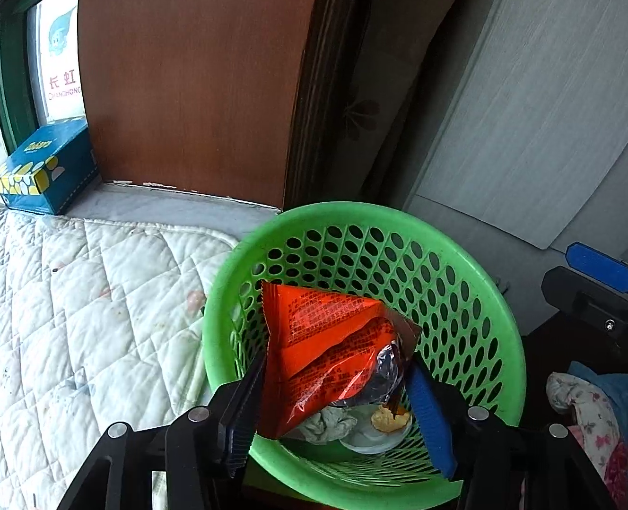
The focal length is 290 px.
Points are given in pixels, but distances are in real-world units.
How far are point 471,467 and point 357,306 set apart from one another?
0.076 meters

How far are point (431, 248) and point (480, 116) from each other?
0.297m

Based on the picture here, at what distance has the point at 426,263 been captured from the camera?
11.89 inches

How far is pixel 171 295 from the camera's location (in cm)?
24.8

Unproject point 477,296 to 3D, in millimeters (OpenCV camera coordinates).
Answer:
(166, 40, 262)

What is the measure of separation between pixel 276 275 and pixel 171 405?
0.158m

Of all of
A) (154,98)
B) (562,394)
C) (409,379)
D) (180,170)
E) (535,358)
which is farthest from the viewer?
(535,358)

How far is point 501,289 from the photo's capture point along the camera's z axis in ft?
2.256

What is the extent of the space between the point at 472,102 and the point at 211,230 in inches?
17.30

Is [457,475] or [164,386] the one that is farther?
[164,386]

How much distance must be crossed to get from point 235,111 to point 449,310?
31.2 cm

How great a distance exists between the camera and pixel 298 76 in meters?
0.228

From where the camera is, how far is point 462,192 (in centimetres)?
51.2

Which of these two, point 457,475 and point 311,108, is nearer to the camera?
point 457,475

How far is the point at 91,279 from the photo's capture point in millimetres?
246

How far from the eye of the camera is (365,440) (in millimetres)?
288

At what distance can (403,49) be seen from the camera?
0.418 metres

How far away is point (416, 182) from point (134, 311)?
517 millimetres

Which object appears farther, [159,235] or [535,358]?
[535,358]

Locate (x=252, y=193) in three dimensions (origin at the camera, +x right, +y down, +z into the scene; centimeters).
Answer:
(-7.4, -7.4, 34.0)

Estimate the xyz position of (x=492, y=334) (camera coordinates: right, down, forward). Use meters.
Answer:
(0.174, 0.075, 0.237)

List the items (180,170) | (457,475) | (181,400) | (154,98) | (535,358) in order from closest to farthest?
(457,475) → (181,400) → (154,98) → (180,170) → (535,358)

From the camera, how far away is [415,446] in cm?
24.7
